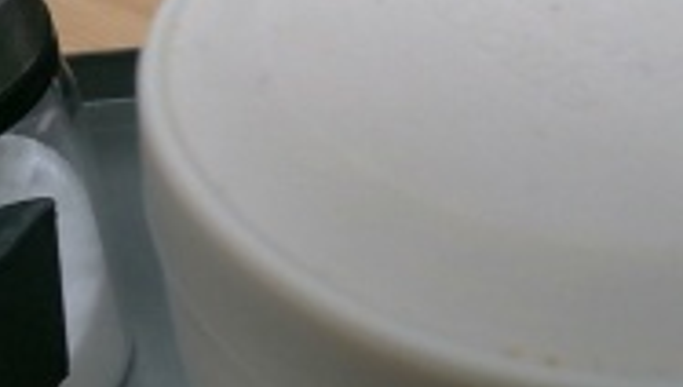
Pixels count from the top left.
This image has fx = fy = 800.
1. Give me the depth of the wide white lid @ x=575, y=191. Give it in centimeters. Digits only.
5.3
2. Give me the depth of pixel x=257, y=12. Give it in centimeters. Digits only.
6.5
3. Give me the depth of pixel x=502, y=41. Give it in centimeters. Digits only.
6.4
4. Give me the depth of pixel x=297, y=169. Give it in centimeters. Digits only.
5.3
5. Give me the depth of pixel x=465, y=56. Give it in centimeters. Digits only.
6.3
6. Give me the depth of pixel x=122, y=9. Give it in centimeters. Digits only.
47.7
